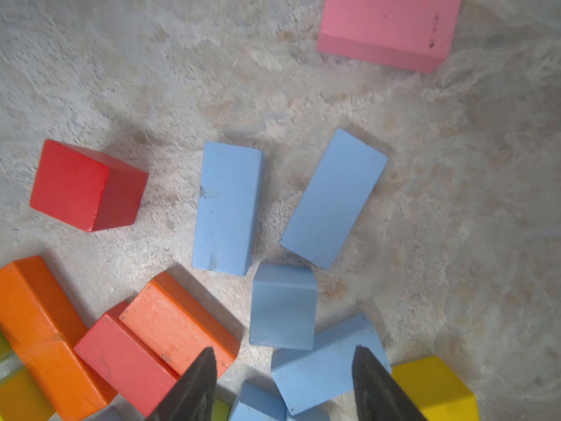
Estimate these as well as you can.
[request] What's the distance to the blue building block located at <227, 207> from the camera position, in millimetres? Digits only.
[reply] 122
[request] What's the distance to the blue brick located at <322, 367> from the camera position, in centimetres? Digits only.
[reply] 12.9
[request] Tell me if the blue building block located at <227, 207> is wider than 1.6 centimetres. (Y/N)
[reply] Y.
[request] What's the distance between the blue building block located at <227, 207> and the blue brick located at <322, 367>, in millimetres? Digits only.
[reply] 96
